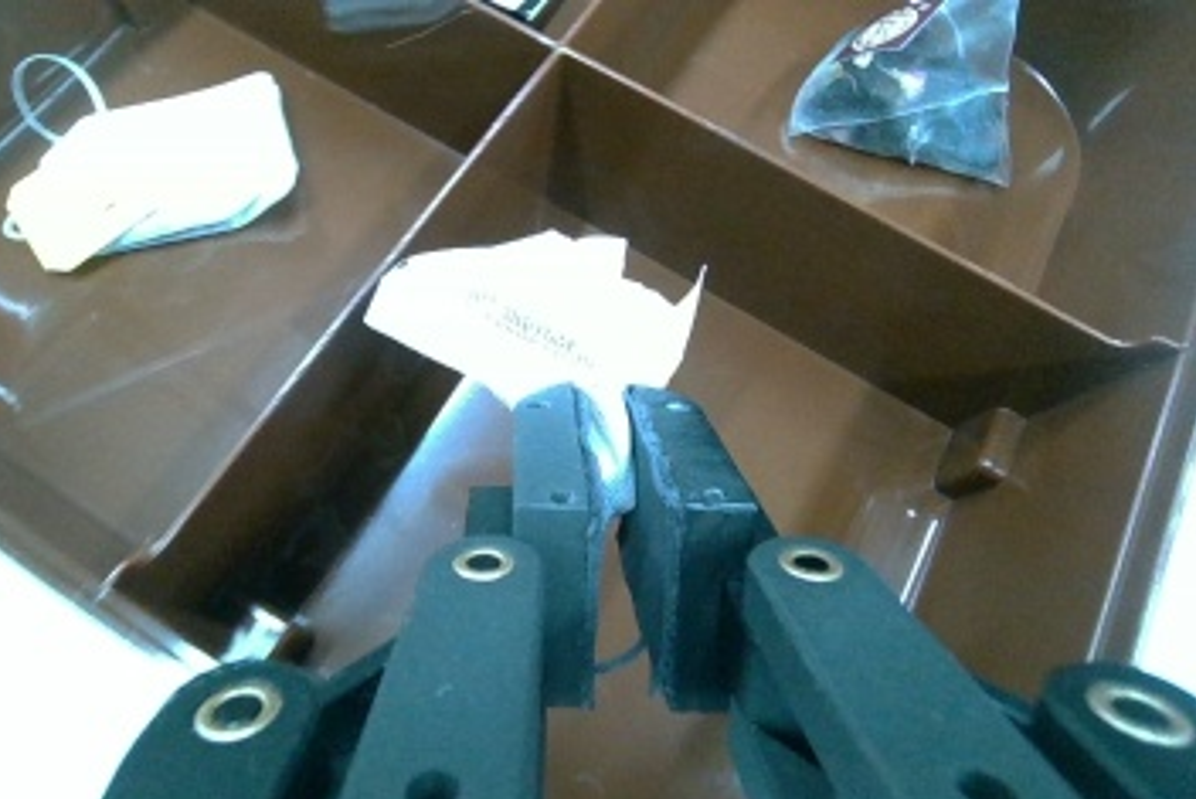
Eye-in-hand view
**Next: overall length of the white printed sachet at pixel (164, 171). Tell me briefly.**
0.066 metres or so.

